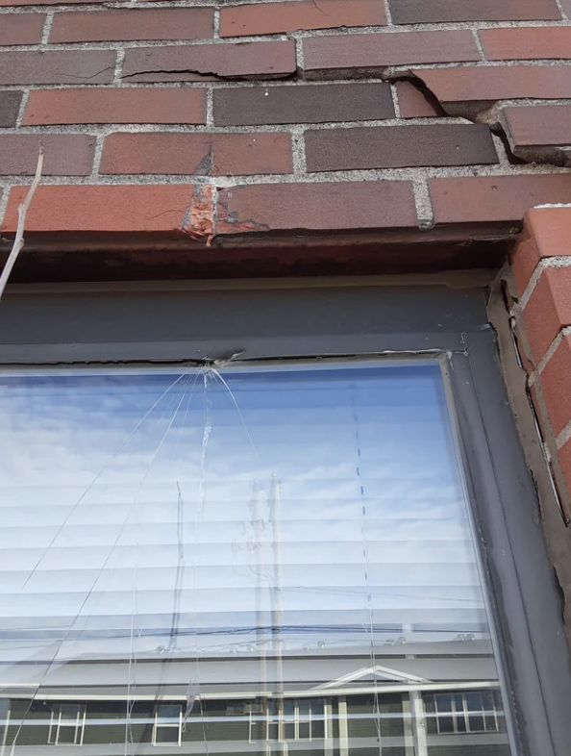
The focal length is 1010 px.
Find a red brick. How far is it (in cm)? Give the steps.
Pixel: (317, 206)
Opposite edges: (219, 210), (413, 204)
Apparent span = sqrt((413 - 219)**2 + (210 - 204)**2) = 194 px
True span ~ 19.2 cm
Depth = focal length * true span / apparent span = 1010 * 19.2 / 194 = 100.0 cm
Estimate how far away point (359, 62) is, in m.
1.080
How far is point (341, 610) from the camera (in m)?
0.927
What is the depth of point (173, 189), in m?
1.005
